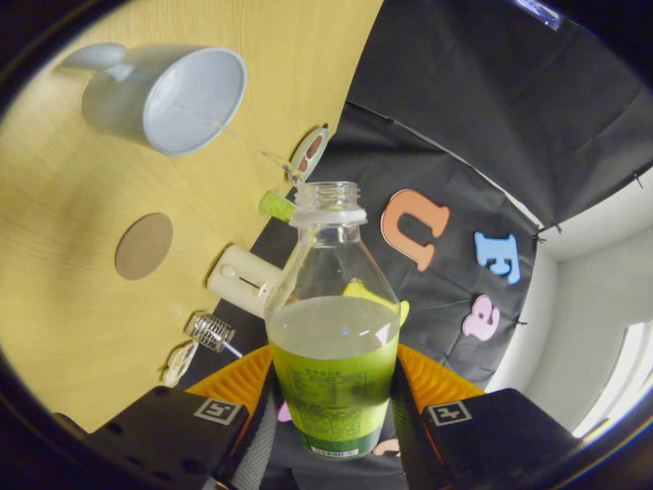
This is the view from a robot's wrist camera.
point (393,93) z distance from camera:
84 cm
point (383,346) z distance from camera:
9 cm
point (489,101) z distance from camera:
67 cm
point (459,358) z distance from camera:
90 cm
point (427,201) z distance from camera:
97 cm
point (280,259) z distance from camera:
82 cm
